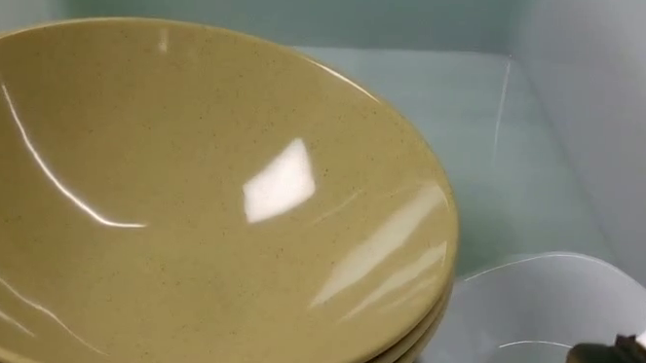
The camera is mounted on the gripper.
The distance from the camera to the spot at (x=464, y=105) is 61.6 cm.
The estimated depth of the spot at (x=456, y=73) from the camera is 65.0 cm.
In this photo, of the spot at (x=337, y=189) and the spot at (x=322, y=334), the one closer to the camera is the spot at (x=322, y=334).
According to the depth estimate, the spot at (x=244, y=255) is 40.2 cm from the camera.
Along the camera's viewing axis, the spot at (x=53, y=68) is 38.8 cm out.
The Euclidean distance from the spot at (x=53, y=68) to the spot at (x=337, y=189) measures 13.7 cm.
